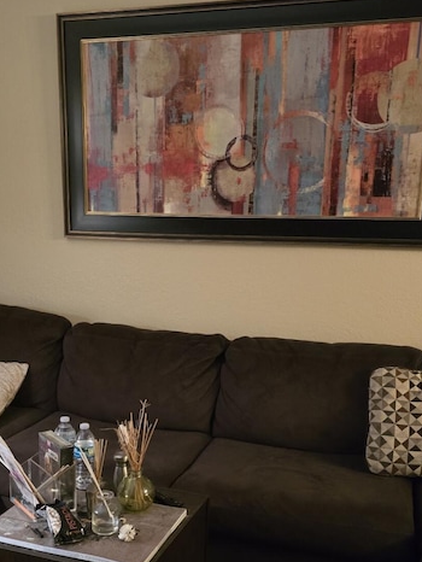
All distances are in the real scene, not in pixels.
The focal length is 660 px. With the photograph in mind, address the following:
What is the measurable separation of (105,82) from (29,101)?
0.39m

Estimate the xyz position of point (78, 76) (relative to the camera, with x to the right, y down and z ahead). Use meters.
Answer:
(-0.58, -0.89, 2.98)

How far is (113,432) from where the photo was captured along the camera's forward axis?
2593 millimetres

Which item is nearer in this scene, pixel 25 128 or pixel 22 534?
pixel 22 534

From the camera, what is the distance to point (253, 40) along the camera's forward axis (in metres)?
2.79

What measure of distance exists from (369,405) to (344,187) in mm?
887

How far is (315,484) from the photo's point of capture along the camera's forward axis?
2192 millimetres

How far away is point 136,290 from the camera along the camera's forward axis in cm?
307

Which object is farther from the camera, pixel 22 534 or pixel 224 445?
pixel 224 445

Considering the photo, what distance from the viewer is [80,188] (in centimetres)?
305

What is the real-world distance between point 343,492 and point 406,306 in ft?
3.10

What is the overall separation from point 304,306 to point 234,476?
918 mm

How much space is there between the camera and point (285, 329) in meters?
2.93

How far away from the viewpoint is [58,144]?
10.1 feet

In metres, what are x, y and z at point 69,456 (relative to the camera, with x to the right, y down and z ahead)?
(-0.38, 0.48, 1.74)

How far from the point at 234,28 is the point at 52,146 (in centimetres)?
94

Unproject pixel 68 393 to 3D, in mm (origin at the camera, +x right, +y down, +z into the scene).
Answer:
(-629, 497, 2857)

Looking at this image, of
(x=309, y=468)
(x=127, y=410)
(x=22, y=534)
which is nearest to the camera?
(x=22, y=534)

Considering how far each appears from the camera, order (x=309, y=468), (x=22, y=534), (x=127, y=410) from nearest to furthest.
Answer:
(x=22, y=534)
(x=309, y=468)
(x=127, y=410)

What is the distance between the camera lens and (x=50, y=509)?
5.20ft

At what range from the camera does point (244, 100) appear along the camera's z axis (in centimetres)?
282

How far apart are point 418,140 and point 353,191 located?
29 centimetres

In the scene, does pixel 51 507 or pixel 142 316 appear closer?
pixel 51 507
